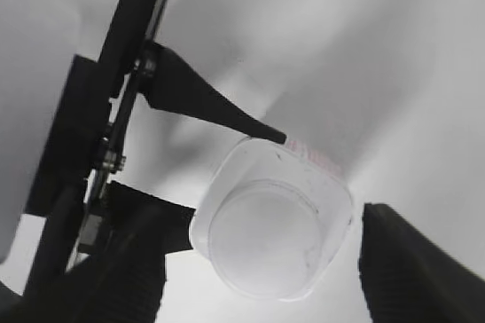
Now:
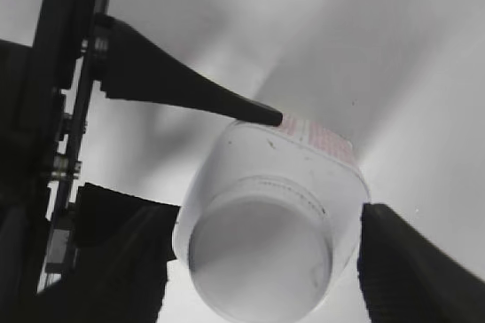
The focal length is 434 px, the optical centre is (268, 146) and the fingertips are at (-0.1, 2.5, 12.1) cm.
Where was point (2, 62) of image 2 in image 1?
[72, 71]
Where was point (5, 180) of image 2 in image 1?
[68, 165]
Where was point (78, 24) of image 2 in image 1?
[133, 47]
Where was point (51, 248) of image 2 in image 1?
[85, 231]
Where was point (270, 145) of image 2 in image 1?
[278, 156]
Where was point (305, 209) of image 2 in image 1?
[304, 207]
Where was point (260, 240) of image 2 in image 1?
[267, 227]
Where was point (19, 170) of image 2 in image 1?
[79, 158]
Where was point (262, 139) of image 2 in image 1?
[272, 152]
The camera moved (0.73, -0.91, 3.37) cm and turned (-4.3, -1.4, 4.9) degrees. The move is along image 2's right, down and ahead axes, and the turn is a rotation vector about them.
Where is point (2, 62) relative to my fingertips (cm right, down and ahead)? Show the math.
In image 1: (72, 71)
Lens distortion: small
Without the rotation = (72, 71) rotated by (4.3, 1.4, -4.9) degrees = (75, 55)
Parallax in x = 75 - 2 = 73 px
Pixels from centre = 75 - 268 = -193 px
Depth = (focal length * move right - pixels from centre * move ahead) / parallax = (434 * 0.73 - (-193) * 3.37) / 73 = (316.82 - (-650.41)) / 73 = 967.23 / 73 = 13.2 cm
Right of the camera = (x - centre x) * depth / focal length = (2 - 268) * 13.2 / 434 = -8.1 cm
Down from the camera = (y - centre y) * depth / focal length = (62 - 146) * 13.2 / 434 = -2.6 cm
From the fingertips = (right, down, depth) - fingertips = (-8.1, -2.6, 13.2) - (-0.1, 2.5, 12.1) = (-8.0, -5.1, 1.1) cm
Between the fingers? no
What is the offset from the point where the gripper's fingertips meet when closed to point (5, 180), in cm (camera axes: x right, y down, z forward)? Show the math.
In image 1: (68, 165)
Lens distortion: small
Without the rotation = (68, 165) rotated by (4.3, 1.4, -4.9) degrees = (82, 149)
Parallax in x = 82 - 5 = 77 px
Pixels from centre = 82 - 268 = -186 px
Depth = (focal length * move right - pixels from centre * move ahead) / parallax = (434 * 0.73 - (-186) * 3.37) / 77 = (316.82 - (-626.82)) / 77 = 943.64 / 77 = 12.3 cm
Right of the camera = (x - centre x) * depth / focal length = (5 - 268) * 12.3 / 434 = -7.5 cm
Down from the camera = (y - centre y) * depth / focal length = (180 - 146) * 12.3 / 434 = 1.0 cm
From the fingertips = (right, down, depth) - fingertips = (-7.5, 1.0, 12.3) - (-0.1, 2.5, 12.1) = (-7.4, -1.5, 0.2) cm
Between the fingers? no
